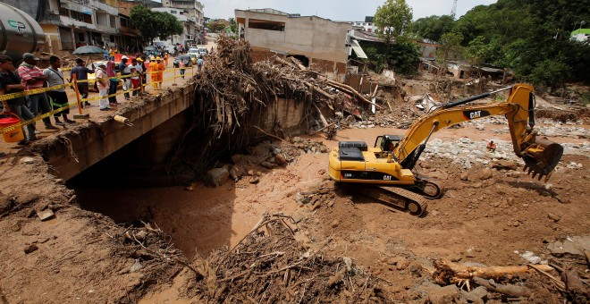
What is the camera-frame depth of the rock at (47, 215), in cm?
456.6
